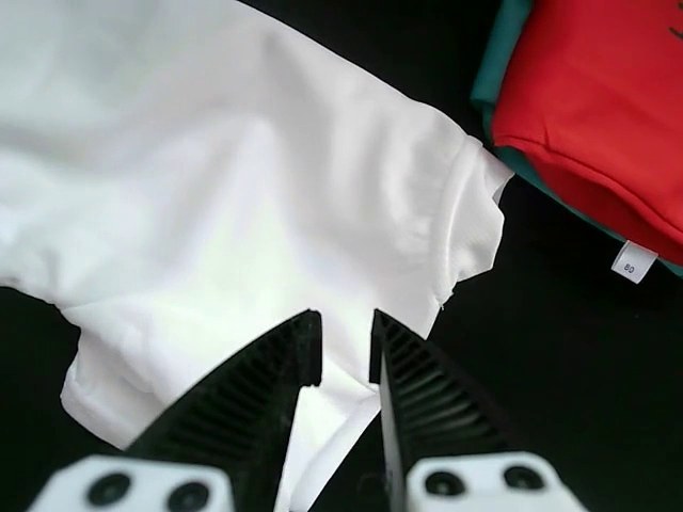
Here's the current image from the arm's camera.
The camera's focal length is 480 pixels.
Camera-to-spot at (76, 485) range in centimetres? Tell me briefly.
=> It's roughly 7.2 cm from the lens.
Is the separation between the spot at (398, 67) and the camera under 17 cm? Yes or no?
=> No
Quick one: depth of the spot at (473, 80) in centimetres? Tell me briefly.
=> 23.3 cm, roughly.
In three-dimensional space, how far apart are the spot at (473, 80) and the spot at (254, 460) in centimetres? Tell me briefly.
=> 20.6 cm
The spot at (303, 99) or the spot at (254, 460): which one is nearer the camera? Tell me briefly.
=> The spot at (254, 460) is in front.
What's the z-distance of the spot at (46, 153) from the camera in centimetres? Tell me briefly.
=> The camera is 20.0 cm from the spot at (46, 153).
